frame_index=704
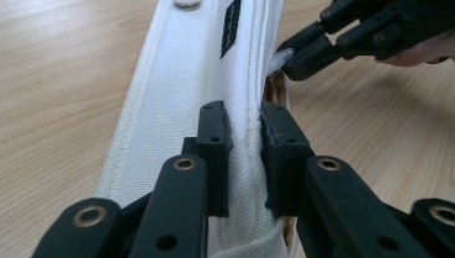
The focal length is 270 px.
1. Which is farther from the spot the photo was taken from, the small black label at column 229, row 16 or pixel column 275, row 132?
the small black label at column 229, row 16
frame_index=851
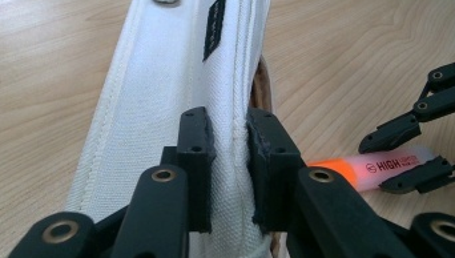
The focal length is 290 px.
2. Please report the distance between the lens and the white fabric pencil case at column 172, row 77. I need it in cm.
20 centimeters
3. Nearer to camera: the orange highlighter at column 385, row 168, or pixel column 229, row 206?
pixel column 229, row 206
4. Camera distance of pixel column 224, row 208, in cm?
9 centimeters
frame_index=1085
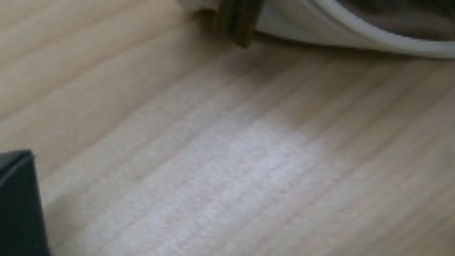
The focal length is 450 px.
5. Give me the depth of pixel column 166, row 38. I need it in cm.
12 centimeters
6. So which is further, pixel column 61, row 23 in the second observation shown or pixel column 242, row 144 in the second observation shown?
pixel column 61, row 23 in the second observation shown
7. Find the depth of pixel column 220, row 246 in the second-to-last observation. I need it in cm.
9 centimeters
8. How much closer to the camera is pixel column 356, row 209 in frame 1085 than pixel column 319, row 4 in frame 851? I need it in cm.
24 centimeters
